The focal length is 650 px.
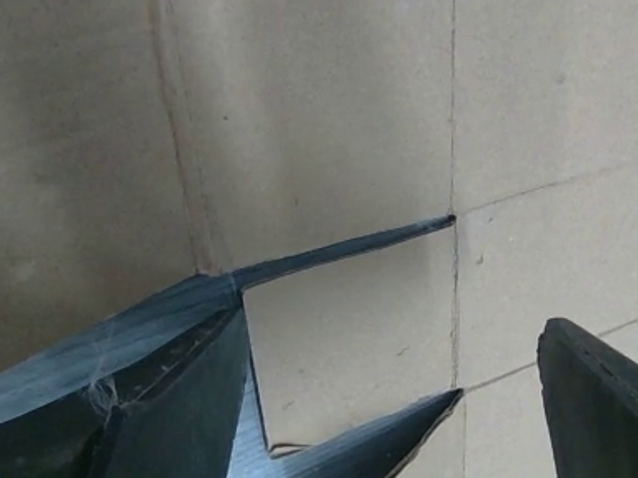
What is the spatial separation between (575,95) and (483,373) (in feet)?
0.279

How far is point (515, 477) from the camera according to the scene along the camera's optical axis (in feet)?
0.722

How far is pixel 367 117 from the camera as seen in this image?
14.3cm

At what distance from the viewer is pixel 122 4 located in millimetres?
116

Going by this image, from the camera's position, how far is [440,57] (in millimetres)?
144

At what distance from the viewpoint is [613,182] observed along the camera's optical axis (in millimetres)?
181

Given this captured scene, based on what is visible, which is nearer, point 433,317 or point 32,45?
point 32,45

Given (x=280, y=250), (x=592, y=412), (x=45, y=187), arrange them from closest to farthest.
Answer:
1. (x=592, y=412)
2. (x=45, y=187)
3. (x=280, y=250)

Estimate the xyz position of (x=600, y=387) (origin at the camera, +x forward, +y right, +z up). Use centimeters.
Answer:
(9.9, 4.5, -2.4)

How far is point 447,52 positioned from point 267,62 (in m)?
0.042

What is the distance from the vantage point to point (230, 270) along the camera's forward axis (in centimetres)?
14.5

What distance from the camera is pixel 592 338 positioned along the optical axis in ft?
0.387

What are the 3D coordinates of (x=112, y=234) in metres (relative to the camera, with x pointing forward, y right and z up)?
(0.132, -0.039, 0.001)

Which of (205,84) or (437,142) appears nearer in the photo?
(205,84)

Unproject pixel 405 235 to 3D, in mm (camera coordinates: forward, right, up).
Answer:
(160, 22, 1)

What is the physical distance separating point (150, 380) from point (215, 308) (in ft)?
0.145

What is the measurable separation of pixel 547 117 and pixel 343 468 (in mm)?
111

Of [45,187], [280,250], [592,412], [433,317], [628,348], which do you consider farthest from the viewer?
[628,348]

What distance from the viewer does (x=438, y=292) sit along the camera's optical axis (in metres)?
0.171

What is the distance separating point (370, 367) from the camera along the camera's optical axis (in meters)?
0.172

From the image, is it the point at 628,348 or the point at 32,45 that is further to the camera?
the point at 628,348

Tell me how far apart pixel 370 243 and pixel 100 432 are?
86 millimetres

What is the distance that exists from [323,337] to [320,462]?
4.1 cm
